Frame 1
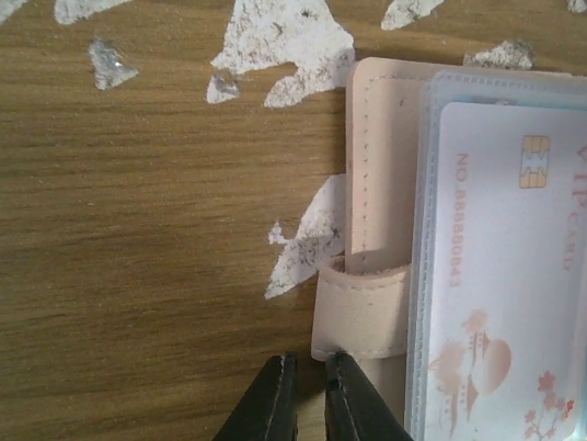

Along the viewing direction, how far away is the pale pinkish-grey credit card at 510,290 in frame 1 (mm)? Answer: 95 mm
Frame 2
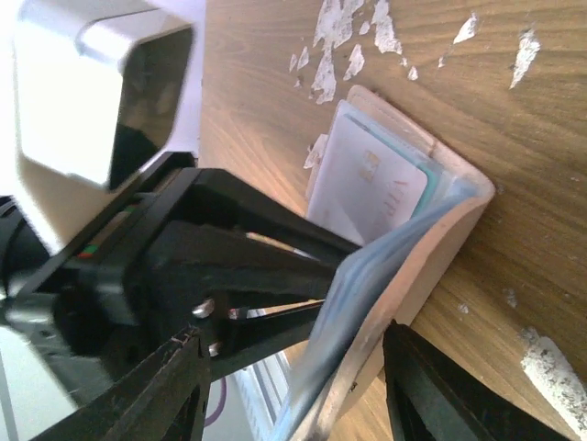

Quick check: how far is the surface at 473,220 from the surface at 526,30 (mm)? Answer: 54 mm
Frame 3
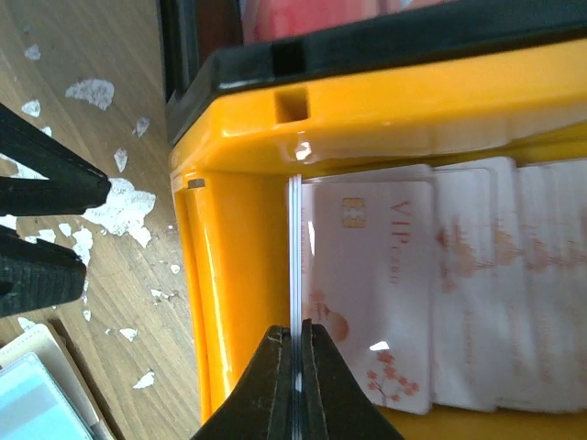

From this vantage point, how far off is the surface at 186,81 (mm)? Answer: 112 mm
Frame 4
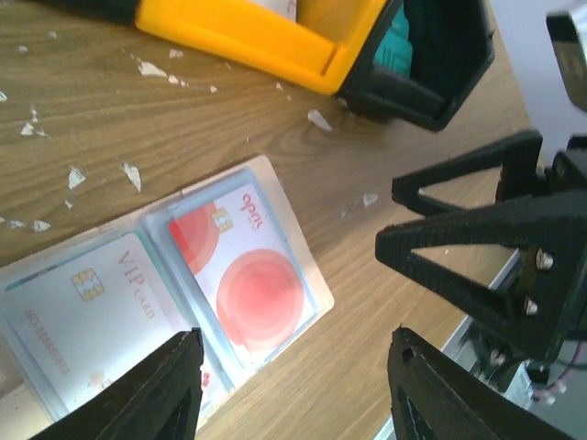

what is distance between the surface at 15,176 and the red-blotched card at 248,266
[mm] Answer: 109 mm
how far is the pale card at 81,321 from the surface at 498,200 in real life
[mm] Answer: 213 mm
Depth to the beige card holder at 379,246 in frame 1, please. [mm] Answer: 93 mm
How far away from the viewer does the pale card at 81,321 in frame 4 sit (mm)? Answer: 140 mm
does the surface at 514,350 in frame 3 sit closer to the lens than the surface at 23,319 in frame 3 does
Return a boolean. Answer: true
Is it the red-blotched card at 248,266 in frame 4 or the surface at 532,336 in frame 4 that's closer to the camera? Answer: the surface at 532,336 in frame 4
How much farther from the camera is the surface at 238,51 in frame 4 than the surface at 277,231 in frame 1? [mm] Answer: 91 mm
